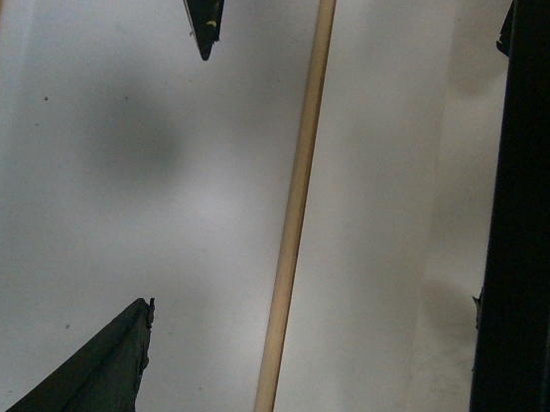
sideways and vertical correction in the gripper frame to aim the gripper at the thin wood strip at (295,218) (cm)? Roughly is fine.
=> right 1 cm, then down 6 cm
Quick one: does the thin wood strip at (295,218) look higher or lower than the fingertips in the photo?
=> higher
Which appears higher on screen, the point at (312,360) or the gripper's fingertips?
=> the gripper's fingertips
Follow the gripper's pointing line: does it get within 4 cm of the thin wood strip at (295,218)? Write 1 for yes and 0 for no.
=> 0
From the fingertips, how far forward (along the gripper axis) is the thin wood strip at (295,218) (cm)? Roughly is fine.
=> approx. 15 cm
